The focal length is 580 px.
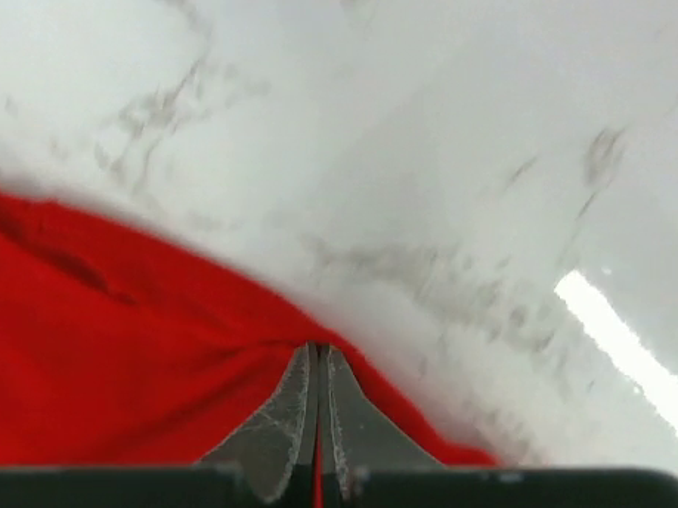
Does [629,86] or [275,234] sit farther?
[275,234]

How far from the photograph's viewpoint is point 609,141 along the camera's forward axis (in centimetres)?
13.7

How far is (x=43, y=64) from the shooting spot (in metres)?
0.166

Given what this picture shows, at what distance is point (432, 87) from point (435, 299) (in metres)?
0.053

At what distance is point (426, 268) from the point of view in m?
0.149

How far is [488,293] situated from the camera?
5.77 inches

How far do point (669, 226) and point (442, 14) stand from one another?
74 millimetres

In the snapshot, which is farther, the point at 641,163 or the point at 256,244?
the point at 256,244

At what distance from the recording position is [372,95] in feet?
0.484

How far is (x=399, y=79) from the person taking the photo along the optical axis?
5.74 inches

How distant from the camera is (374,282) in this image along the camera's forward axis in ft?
0.501

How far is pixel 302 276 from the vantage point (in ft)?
0.514

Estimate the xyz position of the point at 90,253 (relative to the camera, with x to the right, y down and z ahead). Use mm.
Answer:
(-71, 0, 164)

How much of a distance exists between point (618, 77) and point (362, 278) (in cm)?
7.7

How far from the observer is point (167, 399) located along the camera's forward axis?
6.46 inches

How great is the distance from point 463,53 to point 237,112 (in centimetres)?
6.0

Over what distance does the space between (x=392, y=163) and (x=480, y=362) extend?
0.056 metres

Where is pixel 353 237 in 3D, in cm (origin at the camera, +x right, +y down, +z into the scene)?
(0.4, -0.4, 15.2)

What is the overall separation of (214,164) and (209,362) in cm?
5.5

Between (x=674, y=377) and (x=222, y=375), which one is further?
(x=222, y=375)

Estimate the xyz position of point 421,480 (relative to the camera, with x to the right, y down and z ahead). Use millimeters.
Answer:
(5, 13, 33)
